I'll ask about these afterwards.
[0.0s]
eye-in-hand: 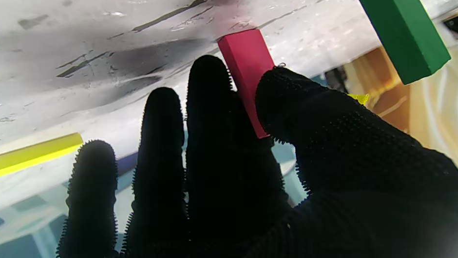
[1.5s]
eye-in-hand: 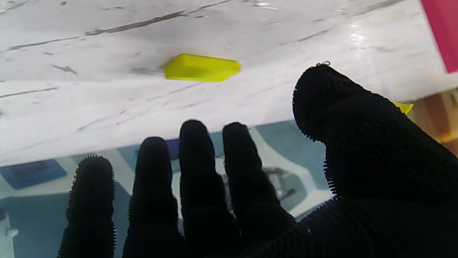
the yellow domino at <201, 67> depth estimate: 14.4 cm
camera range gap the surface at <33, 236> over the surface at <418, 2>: 31.8 cm
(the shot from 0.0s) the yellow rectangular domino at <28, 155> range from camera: 12.8 cm
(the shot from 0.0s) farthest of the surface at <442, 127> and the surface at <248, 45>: the surface at <442, 127>
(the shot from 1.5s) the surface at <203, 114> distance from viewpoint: 29.9 cm
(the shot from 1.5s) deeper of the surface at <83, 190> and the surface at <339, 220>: the surface at <83, 190>
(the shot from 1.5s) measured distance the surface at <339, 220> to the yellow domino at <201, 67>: 11.1 cm
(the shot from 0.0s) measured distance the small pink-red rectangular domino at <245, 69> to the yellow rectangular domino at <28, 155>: 11.1 cm
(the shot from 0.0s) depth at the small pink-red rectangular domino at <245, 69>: 10.5 cm
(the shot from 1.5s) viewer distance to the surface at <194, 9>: 10.0 cm
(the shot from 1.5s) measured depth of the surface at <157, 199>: 11.4 cm
